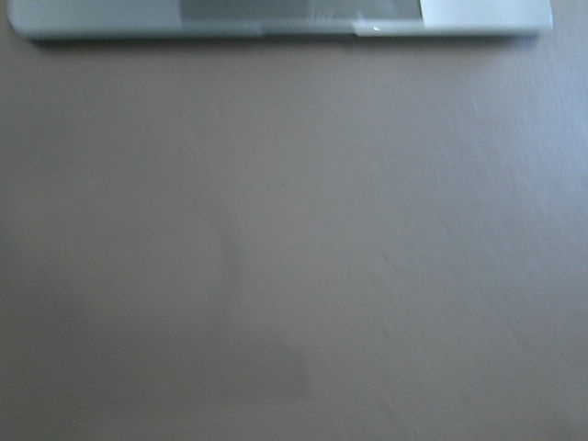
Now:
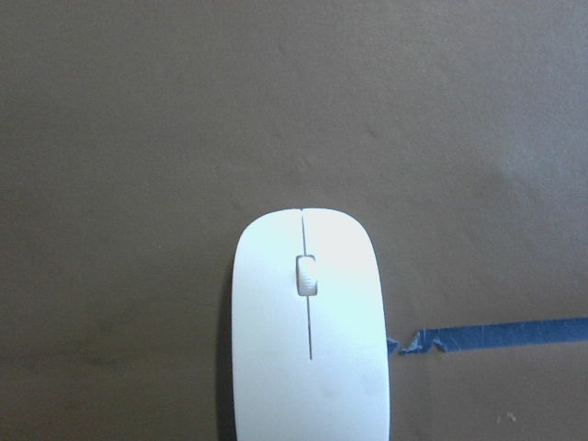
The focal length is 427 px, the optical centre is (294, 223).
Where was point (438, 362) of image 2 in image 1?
out of view
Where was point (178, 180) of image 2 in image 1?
out of view
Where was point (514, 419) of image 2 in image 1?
out of view
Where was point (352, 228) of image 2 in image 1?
out of view
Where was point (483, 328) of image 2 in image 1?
out of view
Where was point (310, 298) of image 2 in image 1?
out of view
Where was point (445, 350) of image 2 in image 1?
out of view
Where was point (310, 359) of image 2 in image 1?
out of view
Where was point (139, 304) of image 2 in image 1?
out of view
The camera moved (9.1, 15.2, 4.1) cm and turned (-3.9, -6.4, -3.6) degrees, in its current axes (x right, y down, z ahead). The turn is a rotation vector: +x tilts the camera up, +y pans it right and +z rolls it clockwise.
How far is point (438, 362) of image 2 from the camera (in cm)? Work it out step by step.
Match in image 1: out of view, so can't triangulate
Depth ≈ 17.7 cm
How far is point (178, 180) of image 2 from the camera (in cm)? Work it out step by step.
Match in image 1: out of view, so can't triangulate
Depth ≈ 18.2 cm
